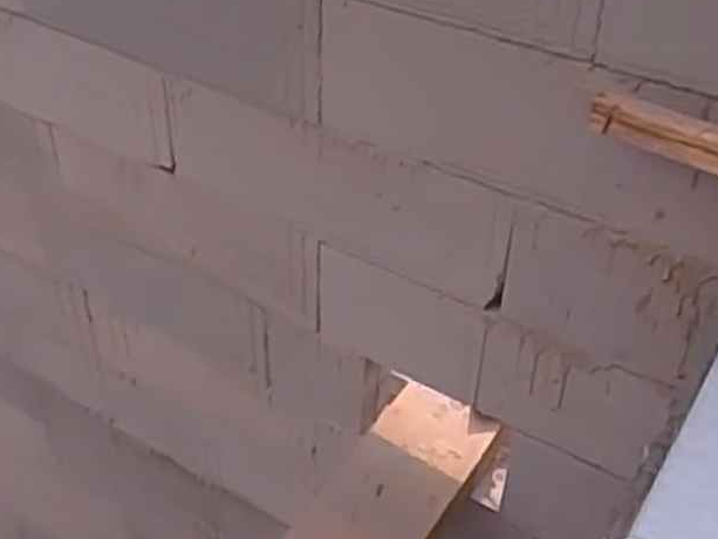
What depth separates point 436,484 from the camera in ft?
4.94

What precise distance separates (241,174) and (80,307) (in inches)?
26.81

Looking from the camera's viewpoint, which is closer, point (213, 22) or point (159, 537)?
point (213, 22)

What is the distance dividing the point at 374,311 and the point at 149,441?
85.3 centimetres

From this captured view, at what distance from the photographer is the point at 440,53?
1.12 meters

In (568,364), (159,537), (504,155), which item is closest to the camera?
(504,155)

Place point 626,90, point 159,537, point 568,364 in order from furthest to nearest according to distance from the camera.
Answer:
point 159,537
point 568,364
point 626,90

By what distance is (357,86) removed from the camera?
1.21 meters

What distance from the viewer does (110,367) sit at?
196.7 centimetres

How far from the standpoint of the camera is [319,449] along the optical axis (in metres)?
1.70

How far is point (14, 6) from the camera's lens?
1.52 metres

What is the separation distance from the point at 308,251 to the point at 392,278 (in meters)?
0.16

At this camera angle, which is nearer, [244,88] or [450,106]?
[450,106]

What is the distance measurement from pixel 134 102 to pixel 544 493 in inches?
36.50

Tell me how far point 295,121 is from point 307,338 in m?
0.43

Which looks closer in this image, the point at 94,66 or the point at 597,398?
the point at 597,398

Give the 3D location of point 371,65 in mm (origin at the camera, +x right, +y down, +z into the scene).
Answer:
(16, -266, 1182)

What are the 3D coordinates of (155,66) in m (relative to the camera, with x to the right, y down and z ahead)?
(-0.314, -0.312, 1.379)

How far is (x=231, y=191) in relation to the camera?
4.775ft

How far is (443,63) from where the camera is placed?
1.12 metres

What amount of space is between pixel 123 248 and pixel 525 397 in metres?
0.80

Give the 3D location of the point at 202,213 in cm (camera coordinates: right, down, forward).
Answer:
(-26.7, -9.4, 152.5)

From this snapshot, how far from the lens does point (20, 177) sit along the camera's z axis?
177.7 cm
